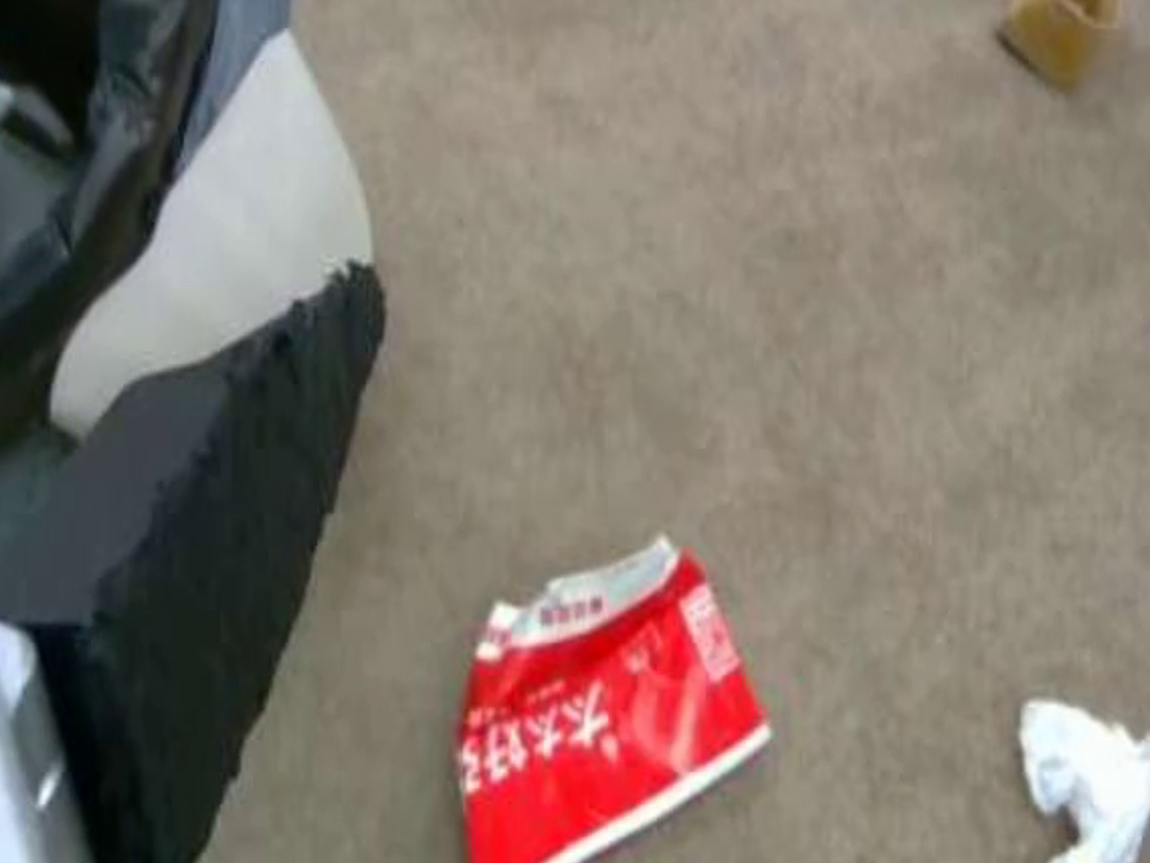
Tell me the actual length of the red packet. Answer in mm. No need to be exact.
Lengthwise, the red packet comes in at around 153 millimetres.
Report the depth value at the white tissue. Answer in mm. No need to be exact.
Seen from the camera, the white tissue lies at a depth of 540 millimetres.
